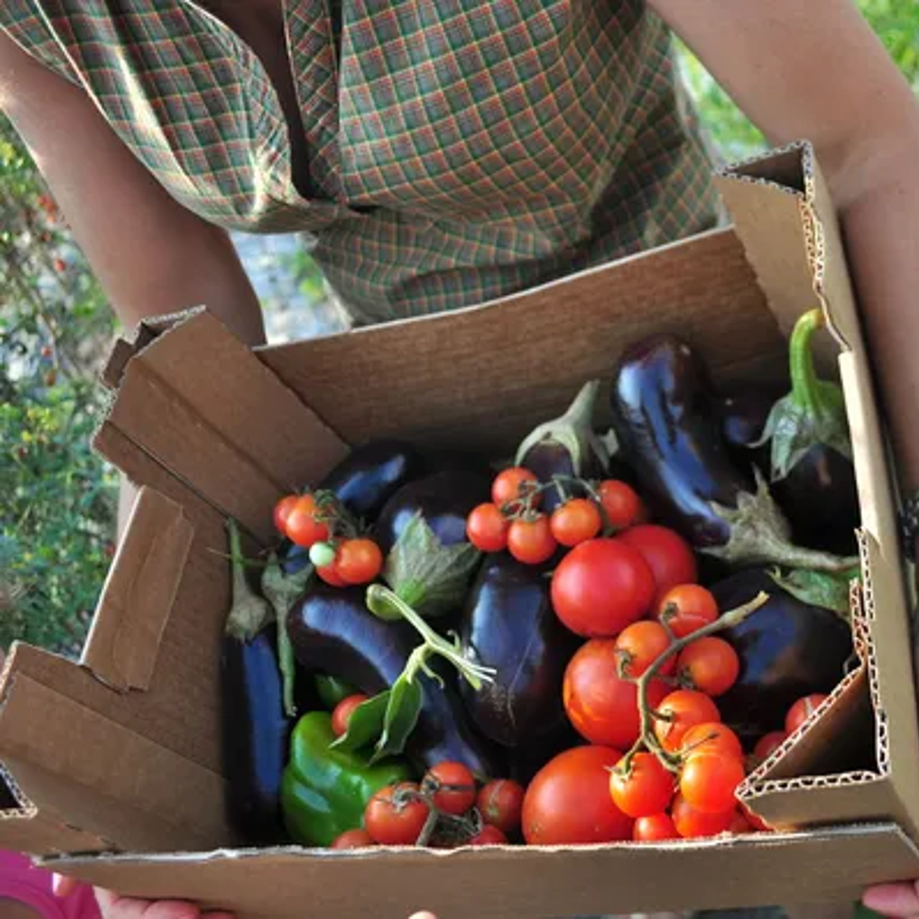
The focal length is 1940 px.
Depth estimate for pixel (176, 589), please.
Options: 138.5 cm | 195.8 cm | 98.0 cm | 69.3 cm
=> 98.0 cm
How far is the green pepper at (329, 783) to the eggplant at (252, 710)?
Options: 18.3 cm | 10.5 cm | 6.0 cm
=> 6.0 cm
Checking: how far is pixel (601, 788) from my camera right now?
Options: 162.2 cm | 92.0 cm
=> 92.0 cm
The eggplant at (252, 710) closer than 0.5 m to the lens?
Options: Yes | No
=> No
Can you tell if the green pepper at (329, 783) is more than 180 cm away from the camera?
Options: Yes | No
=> No
